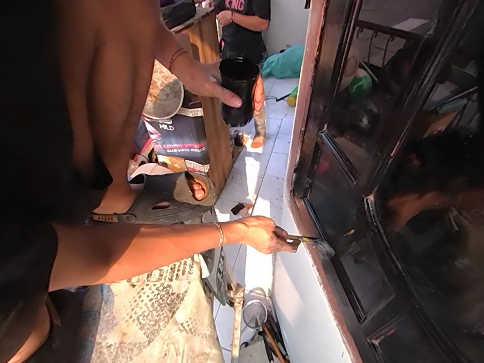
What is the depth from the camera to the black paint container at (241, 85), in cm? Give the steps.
Opposite edges: (238, 56), (241, 126)
Physical size across the view ≈ 11.3 cm
Size in the image = √((241 − 238)² + (126 − 56)²) = 70 px
Focal length ≈ 240 px
Distance from the camera = focal length × physical size / size in the image = 240 × 11.3 / 70 = 38.7 cm
